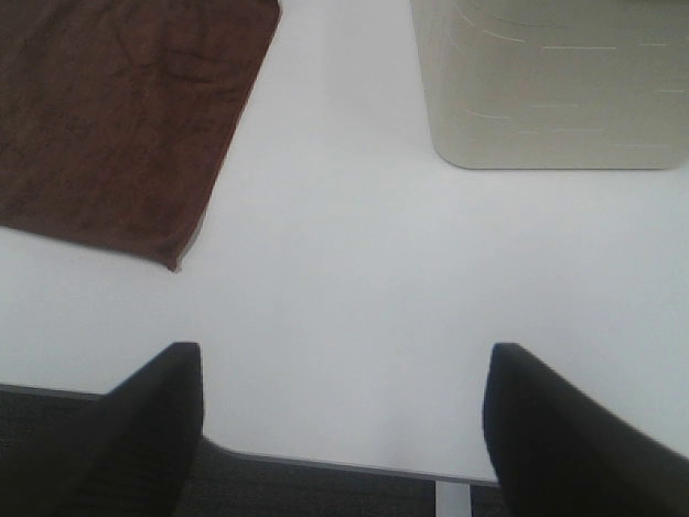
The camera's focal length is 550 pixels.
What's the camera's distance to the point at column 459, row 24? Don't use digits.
thirty-two centimetres
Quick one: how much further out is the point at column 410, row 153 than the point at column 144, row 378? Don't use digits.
thirty-six centimetres
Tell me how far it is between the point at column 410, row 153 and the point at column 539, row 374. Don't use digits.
thirty-seven centimetres
